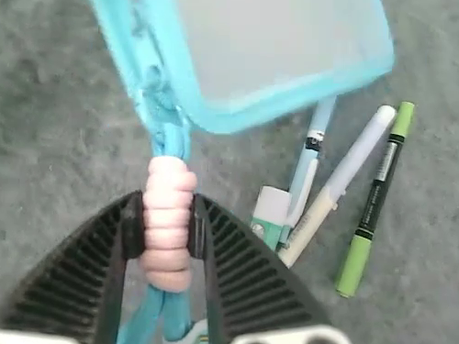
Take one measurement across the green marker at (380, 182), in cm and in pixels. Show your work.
Actual size ≈ 13.9 cm
Edge pixels: (343, 295), (407, 102)
Size in pixels = √((407 - 343)² + (295 - 102)²) = 203 px
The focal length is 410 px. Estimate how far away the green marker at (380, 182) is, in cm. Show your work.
Distance = focal length × actual size / size in pixels = 410 × 13.9 / 203 = 28.1 cm
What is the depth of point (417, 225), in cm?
29.0
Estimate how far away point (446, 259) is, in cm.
29.2
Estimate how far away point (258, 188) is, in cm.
27.5
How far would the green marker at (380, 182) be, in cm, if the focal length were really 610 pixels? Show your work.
Distance = focal length × actual size / size in pixels = 610 × 13.9 / 203 = 41.8 cm
